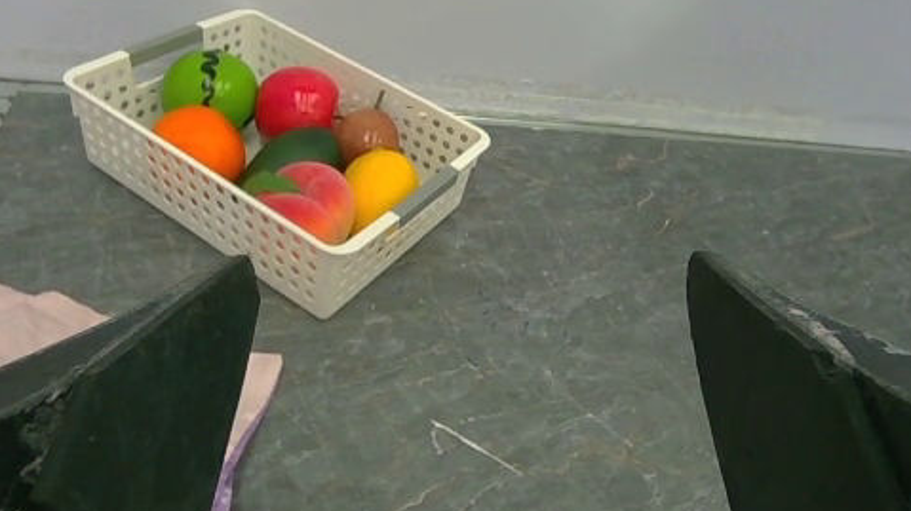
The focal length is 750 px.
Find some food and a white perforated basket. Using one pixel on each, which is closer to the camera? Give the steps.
Food: at (215, 78), depth ≈ 63.7 cm
White perforated basket: at (322, 276), depth ≈ 51.7 cm
Comparison: 51.7 < 63.7
Closer to the camera: white perforated basket
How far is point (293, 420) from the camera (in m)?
0.484
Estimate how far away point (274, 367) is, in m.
0.506
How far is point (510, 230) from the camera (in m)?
0.681
